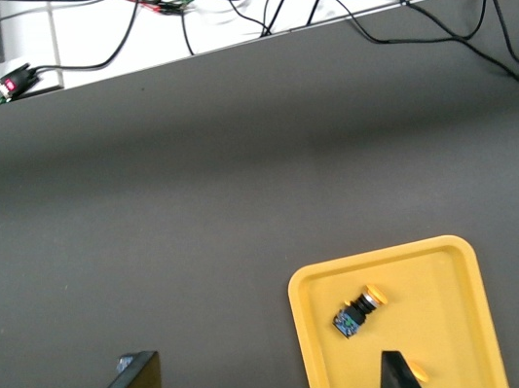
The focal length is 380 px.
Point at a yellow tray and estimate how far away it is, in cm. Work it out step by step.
Pixel: (435, 318)
Endpoints: (306, 370), (493, 326)
Apparent size = √((493 − 306)² + (370 − 326)²) = 192 px
Actual size ≈ 26.5 cm
Depth = focal length × actual size ÷ apparent size = 380 × 26.5 ÷ 192 = 52.4 cm
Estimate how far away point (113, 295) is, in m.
0.616
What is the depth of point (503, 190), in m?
0.536
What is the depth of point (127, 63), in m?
0.673
